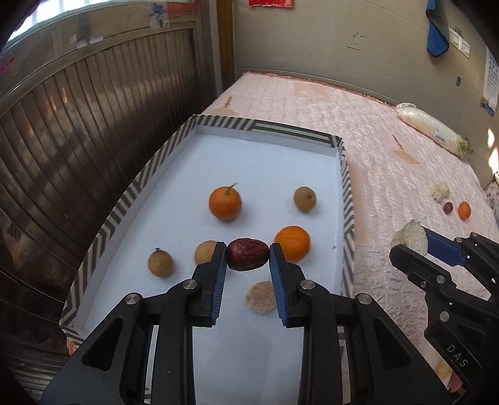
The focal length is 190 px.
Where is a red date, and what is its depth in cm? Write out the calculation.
Position in the image: (247, 255)
Endpoints: (247, 237), (247, 270)
Apparent size = 270 - 237 = 33 px
Real size ~ 2.1 cm
Depth = focal length * real size / apparent size = 190 * 2.1 / 33 = 12.1 cm
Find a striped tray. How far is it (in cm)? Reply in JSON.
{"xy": [130, 198], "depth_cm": 17.9}
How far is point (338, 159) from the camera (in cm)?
23.4
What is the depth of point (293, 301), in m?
0.072
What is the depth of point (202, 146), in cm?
26.8
